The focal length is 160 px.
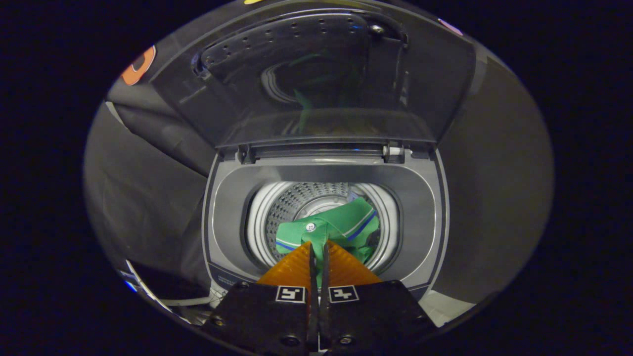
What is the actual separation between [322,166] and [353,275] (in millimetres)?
145

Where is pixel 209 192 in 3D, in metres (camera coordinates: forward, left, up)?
(0.198, 0.168, -0.022)

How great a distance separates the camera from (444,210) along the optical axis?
149 millimetres

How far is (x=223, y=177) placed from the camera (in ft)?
0.68

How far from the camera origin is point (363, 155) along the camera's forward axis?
0.19m

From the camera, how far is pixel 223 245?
185mm

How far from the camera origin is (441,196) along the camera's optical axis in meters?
0.16

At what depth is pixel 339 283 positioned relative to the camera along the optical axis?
2.94 inches

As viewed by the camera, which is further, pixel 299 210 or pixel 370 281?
pixel 299 210

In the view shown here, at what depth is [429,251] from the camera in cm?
13.8

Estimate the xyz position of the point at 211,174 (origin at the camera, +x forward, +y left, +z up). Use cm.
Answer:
(20.4, 17.0, 1.0)

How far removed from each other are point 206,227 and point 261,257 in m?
0.11

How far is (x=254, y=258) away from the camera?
0.22 metres

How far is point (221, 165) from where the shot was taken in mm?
217

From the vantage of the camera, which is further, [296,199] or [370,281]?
[296,199]

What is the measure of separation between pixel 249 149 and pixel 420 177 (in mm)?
232

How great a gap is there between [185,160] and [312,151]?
0.82 m

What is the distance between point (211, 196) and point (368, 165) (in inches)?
8.93

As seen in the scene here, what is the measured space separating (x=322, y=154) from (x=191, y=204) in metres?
1.05

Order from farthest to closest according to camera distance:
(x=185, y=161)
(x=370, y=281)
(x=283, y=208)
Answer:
(x=185, y=161), (x=283, y=208), (x=370, y=281)

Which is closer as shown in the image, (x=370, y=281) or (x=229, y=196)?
(x=370, y=281)

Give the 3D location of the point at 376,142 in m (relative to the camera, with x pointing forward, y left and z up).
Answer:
(0.182, -0.068, 0.052)

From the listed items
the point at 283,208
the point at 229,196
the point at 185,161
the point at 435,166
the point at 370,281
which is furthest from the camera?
the point at 185,161
